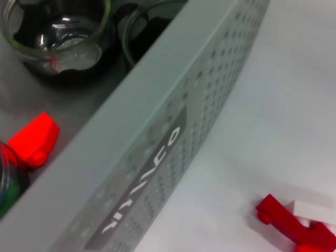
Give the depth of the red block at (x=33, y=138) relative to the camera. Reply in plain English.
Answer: 20.9 cm or so.
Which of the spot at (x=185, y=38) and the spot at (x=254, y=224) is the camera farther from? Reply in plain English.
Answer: The spot at (x=254, y=224) is farther.
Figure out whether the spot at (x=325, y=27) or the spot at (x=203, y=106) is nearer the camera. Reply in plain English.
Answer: It looks like the spot at (x=203, y=106) is nearer.
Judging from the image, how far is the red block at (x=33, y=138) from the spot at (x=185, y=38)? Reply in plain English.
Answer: Roughly 16.7 cm in a straight line.
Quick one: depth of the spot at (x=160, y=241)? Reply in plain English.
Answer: Looks like 20.2 cm.
